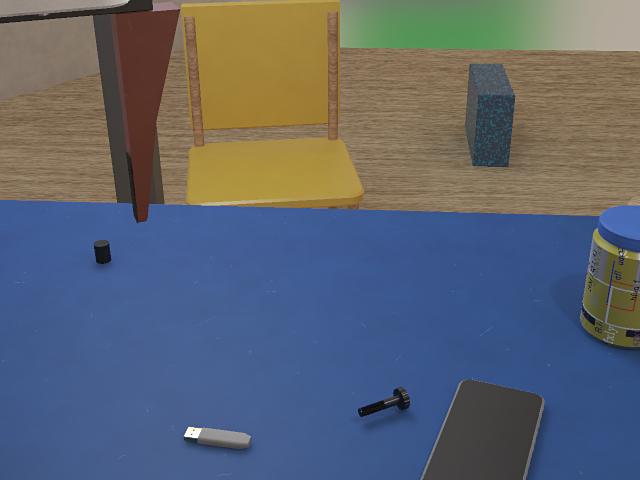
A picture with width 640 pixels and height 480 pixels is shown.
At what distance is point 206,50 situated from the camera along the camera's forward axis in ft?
7.391

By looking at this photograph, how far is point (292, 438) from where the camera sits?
68.9cm

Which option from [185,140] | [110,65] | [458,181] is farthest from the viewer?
[185,140]

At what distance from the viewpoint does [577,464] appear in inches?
25.92

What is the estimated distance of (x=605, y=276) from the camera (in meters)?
0.775

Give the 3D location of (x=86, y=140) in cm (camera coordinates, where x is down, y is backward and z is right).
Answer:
(-44.2, -373.4, -103.7)

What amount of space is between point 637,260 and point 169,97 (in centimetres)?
375.9

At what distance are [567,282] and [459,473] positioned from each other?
0.342m

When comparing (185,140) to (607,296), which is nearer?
(607,296)

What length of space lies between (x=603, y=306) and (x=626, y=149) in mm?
3011

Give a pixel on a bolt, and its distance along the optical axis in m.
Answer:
(395, 400), 0.712 m

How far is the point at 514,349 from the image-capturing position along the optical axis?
2.620ft

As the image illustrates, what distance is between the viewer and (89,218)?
1063mm

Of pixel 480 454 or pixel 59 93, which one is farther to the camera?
pixel 59 93

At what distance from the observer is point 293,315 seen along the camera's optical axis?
33.69 inches

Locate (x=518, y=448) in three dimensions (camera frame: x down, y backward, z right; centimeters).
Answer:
(16.4, -66.3, 15.7)

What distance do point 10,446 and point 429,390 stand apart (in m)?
0.355

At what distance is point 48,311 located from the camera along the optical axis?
867 mm
